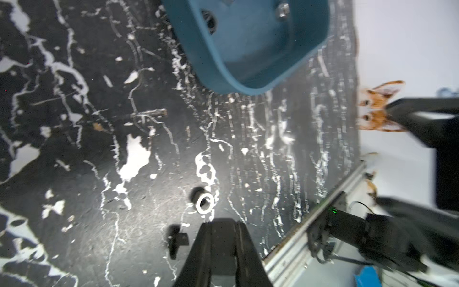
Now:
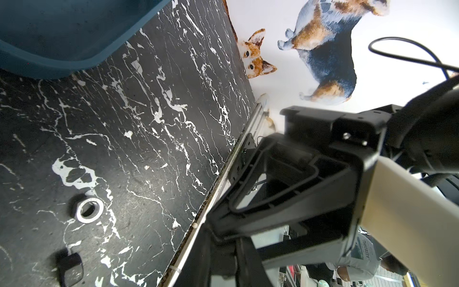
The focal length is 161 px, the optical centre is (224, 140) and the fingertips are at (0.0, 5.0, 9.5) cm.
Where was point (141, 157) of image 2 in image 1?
[245, 174]
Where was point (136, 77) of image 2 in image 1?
[265, 104]
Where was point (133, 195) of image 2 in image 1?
[230, 205]
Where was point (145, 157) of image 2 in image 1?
[248, 175]
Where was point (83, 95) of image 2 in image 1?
[229, 109]
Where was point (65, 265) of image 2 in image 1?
[180, 241]
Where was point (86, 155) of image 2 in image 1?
[215, 157]
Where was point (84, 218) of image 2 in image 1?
[200, 208]
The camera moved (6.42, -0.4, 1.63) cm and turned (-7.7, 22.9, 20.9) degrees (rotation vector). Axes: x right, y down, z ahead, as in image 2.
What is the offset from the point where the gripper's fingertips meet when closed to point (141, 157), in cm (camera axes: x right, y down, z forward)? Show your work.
Same point in image 1: (245, 174)
Lens distortion: small
Without the rotation = (245, 174) rotated by (7.7, -22.9, -20.9) degrees = (188, 155)
Parallax in x = 188 - 141 = 47 px
Pixels from centre = 188 - 224 = -36 px
Depth = (focal length * move right - pixels from centre * move ahead) / parallax = (161 * 6.42 - (-36) * 1.63) / 47 = (1033.62 - (-58.68)) / 47 = 1092.3 / 47 = 23.2 cm
Right of the camera = (x - centre x) * depth / focal length = (141 - 224) * 23.2 / 161 = -12.0 cm
Down from the camera = (y - centre y) * depth / focal length = (157 - 140) * 23.2 / 161 = 2.4 cm
From the fingertips = (right, down, depth) - fingertips = (-12.0, 2.4, 23.2) - (0.0, 5.0, 9.5) = (-12.0, -2.6, 13.7) cm
Is that point where the fingertips would close? no
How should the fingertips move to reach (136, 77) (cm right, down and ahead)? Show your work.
Same point in image 1: (265, 104)
Lens distortion: small
Without the rotation = (265, 104) rotated by (7.7, -22.9, -20.9) degrees = (181, 80)
Parallax in x = 181 - 136 = 45 px
Pixels from centre = 181 - 224 = -43 px
Depth = (focal length * move right - pixels from centre * move ahead) / parallax = (161 * 6.42 - (-43) * 1.63) / 45 = (1033.62 - (-70.09)) / 45 = 1103.71 / 45 = 24.5 cm
Right of the camera ~ -13.5 cm
Down from the camera ~ -8.9 cm
From the fingertips = (right, down, depth) - fingertips = (-13.5, -8.9, 24.5) - (0.0, 5.0, 9.5) = (-13.5, -13.9, 15.0) cm
Is that point where the fingertips would close? no
